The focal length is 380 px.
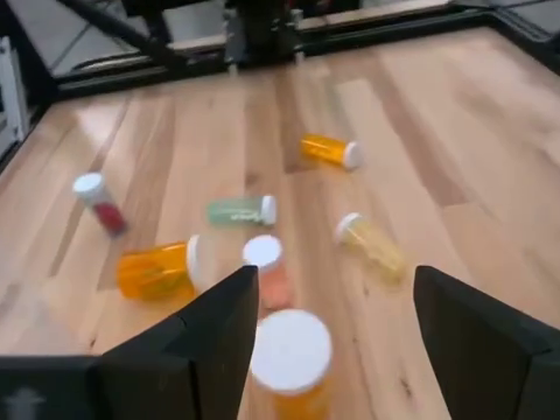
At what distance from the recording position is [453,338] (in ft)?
0.255

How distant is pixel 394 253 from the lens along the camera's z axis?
1.012ft

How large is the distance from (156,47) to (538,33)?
0.569m

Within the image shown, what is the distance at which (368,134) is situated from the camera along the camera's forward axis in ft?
1.452

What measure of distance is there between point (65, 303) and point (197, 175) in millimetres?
183

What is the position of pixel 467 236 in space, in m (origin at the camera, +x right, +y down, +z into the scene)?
(0.159, 0.022, 0.316)

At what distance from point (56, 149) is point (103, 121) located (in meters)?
0.077

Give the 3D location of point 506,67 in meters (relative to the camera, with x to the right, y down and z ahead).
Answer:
(0.311, -0.196, 0.504)

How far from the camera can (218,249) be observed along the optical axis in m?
0.350

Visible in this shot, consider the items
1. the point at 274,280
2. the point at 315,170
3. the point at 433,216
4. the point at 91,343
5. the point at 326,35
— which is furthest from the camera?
the point at 326,35

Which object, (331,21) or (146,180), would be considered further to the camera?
(331,21)

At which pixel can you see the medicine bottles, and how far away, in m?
(155, 268), 0.304 m

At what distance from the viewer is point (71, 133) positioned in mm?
556

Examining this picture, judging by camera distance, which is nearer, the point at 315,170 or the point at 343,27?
the point at 315,170

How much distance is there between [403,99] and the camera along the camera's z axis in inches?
19.11

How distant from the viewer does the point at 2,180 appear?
49.2 cm

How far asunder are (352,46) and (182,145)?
0.333 m

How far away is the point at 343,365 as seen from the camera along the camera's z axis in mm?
255
